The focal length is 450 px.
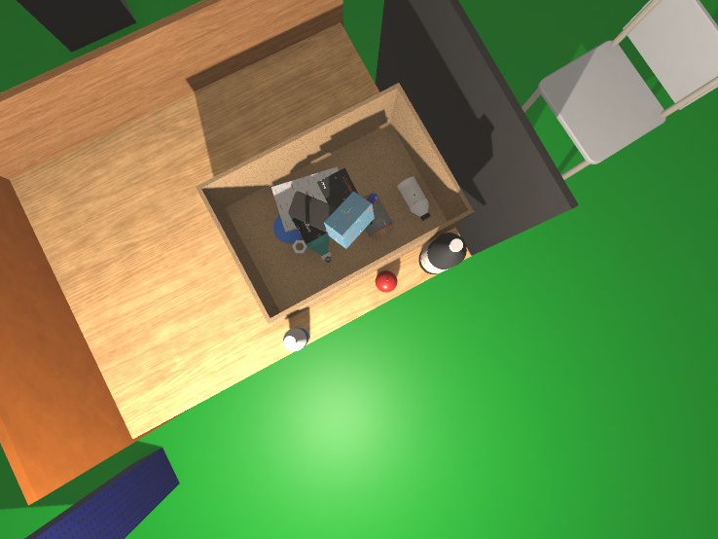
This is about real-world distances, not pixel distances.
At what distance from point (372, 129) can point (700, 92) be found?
134.4cm

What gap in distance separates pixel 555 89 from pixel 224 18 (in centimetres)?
142.0

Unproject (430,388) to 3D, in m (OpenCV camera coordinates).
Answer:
(0.356, 0.594, 2.245)

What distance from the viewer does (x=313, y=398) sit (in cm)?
223.0

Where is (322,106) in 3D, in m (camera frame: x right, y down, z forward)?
(-0.115, -0.513, 1.411)

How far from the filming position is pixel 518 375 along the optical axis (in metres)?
2.260

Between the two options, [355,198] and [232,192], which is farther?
[232,192]

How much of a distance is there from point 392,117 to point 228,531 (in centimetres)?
202.0

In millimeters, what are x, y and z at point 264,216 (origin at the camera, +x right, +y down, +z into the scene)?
(-289, -161, 1371)

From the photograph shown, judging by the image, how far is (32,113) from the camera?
1.165 meters

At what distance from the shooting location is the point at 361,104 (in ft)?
3.887

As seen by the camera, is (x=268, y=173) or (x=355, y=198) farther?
(x=268, y=173)

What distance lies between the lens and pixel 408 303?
2283mm

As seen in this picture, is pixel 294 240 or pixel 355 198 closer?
pixel 355 198

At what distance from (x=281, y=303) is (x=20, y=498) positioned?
186.2cm

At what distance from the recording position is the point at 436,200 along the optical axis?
1379mm

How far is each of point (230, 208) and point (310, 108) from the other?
1.323 feet

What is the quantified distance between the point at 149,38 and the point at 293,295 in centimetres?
76.5

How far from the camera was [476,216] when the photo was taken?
5.492ft

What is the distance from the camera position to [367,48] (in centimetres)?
240.9

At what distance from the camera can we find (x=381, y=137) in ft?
4.599
